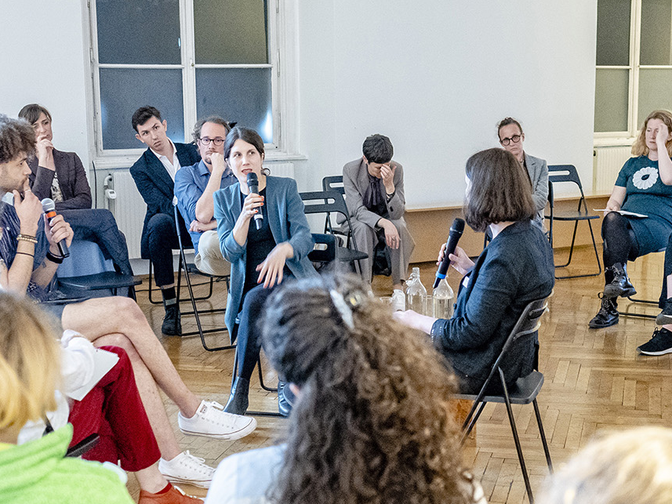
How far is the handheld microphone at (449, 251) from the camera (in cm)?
537.9
